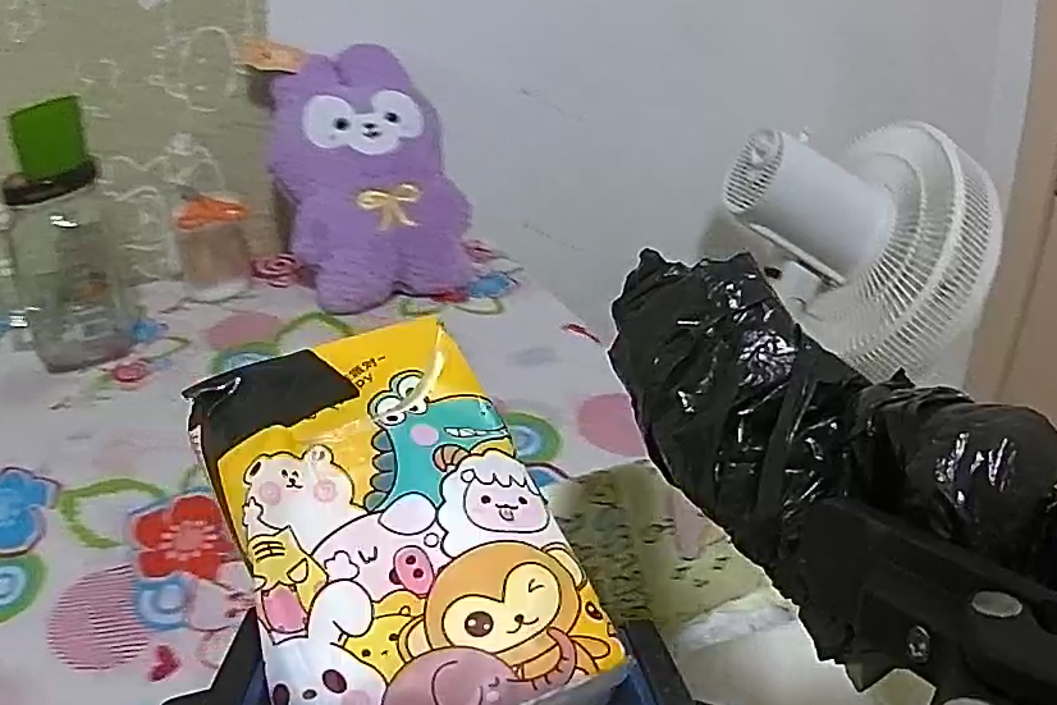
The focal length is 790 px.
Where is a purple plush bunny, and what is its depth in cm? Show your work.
Position in the image: (355, 154)
Edges: (290, 196), (441, 157)
Apparent size = sqrt((441 - 290)^2 + (196 - 157)^2) = 156 px
Real size: about 11.8 cm
Depth = focal length * real size / apparent size = 790 * 11.8 / 156 = 59.8 cm
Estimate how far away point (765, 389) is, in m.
0.136
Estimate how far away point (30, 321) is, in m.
0.496
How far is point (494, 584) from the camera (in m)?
0.109
